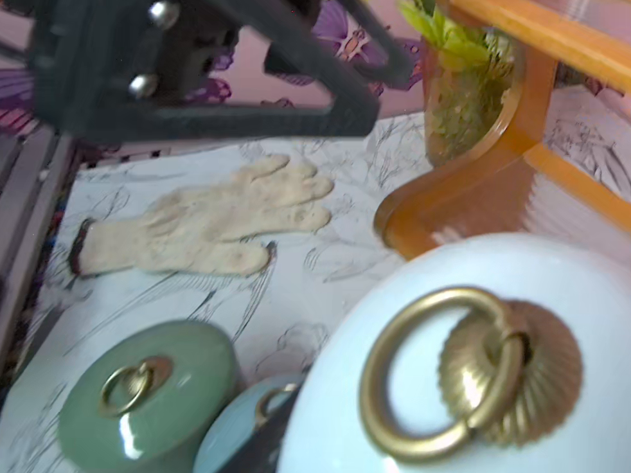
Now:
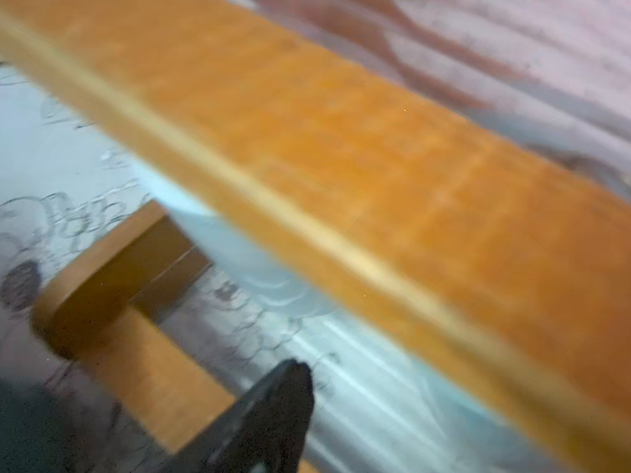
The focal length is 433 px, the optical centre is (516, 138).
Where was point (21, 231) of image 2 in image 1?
[304, 345]
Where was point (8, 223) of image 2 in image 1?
[297, 339]
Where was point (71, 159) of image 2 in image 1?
[325, 302]
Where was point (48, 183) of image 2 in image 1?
[315, 316]
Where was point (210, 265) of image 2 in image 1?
hidden
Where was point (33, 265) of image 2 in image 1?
hidden
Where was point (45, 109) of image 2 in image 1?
[306, 266]
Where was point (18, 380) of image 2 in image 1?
hidden
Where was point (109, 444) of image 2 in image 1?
out of view
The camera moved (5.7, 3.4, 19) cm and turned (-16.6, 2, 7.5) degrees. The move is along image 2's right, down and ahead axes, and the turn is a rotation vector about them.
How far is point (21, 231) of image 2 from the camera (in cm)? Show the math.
In image 1: (304, 345)
Lens distortion: small, but non-square pixels can throw off triangulation
Estimated depth ≈ 20.1 cm
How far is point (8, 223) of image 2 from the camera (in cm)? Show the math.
In image 1: (297, 339)
Lens distortion: small, but non-square pixels can throw off triangulation
Estimated depth ≈ 20.3 cm
